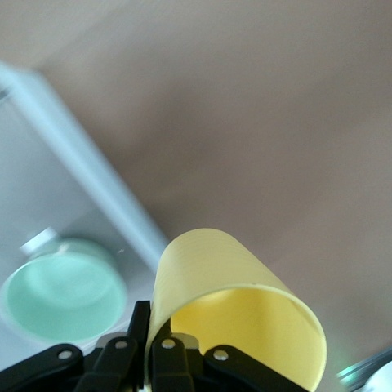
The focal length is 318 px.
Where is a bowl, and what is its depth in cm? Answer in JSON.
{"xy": [64, 296], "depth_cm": 37.7}
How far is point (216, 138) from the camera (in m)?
0.325
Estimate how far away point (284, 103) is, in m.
0.320
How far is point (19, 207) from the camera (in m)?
0.322
